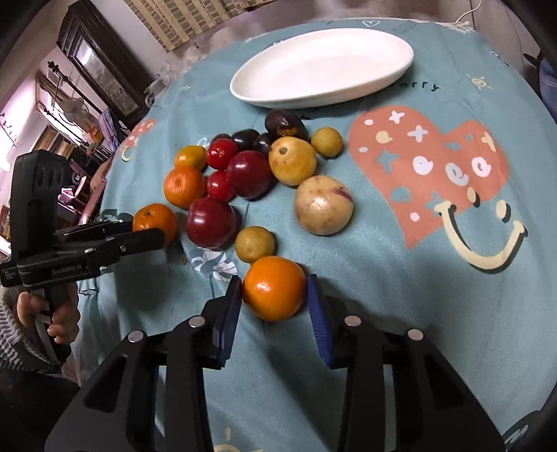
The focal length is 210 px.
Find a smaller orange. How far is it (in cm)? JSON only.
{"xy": [273, 287], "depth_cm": 10.9}
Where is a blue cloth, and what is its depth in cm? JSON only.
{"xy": [400, 296], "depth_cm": 10.6}
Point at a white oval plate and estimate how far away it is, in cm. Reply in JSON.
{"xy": [400, 66], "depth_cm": 13.7}
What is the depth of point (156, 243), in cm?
16.2
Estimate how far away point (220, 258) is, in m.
0.168
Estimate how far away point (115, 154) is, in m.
0.407
